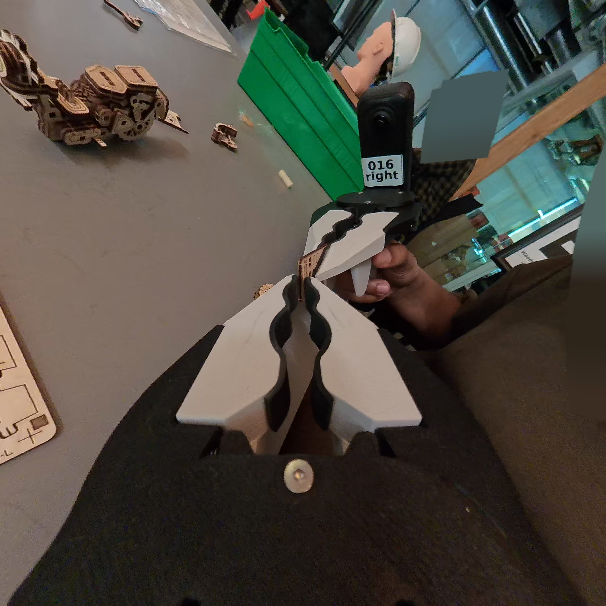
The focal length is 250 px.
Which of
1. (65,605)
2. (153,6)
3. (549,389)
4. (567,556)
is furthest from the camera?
(153,6)

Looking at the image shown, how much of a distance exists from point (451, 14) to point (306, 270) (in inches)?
276.45

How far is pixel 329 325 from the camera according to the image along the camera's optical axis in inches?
3.79

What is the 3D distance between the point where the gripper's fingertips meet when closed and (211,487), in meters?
0.117

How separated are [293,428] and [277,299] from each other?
0.116 metres

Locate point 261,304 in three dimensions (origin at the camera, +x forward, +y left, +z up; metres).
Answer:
(0.108, 0.018, 0.000)

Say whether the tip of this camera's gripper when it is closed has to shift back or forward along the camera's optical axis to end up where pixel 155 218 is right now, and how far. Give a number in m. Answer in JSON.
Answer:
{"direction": "forward", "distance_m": 0.033}

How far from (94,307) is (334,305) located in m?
0.124

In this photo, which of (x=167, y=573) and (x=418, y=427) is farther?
(x=418, y=427)

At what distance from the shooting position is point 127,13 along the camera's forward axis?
0.285m

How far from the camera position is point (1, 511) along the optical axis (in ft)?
0.280

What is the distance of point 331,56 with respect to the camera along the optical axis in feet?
3.440

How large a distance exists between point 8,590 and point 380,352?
139mm

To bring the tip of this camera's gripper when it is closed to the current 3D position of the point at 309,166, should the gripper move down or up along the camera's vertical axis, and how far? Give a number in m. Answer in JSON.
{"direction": "up", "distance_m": 0.238}

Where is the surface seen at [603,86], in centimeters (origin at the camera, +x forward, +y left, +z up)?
(179.4, -212.4, 152.9)

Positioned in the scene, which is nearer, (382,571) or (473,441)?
(382,571)

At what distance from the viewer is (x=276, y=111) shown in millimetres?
440

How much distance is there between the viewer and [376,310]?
43.5 centimetres

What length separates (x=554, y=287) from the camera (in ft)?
0.805

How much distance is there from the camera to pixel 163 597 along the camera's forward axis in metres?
0.037

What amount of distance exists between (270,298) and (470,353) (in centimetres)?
22.6

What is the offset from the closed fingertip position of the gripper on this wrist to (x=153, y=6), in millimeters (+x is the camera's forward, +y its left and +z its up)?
(195, 205, 392)

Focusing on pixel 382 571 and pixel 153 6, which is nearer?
pixel 382 571

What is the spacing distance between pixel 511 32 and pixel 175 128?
20.371 feet

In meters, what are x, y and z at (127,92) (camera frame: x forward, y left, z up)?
(0.170, 0.117, 0.141)

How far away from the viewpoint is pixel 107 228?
0.157 metres

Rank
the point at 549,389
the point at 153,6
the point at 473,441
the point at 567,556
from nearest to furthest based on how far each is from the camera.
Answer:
the point at 473,441
the point at 567,556
the point at 549,389
the point at 153,6
